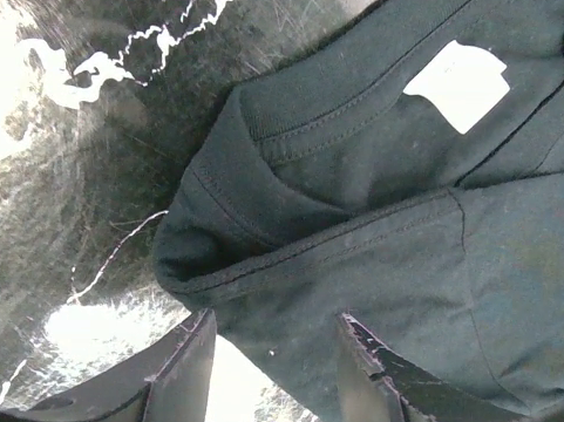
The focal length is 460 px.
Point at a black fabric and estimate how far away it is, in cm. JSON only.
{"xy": [490, 251], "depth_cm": 20.8}
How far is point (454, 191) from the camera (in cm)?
18.7
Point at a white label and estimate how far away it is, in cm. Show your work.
Location: (461, 81)
Opposite edges: (437, 108), (492, 54)
Size in the image = √((492 - 437)² + (108 - 54)²) = 77 px
Physical size ≈ 2.9 cm
Depth = focal length · physical size / size in the image = 460 · 2.9 / 77 = 17.3 cm
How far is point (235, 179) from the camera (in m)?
0.152
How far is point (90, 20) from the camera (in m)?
0.127
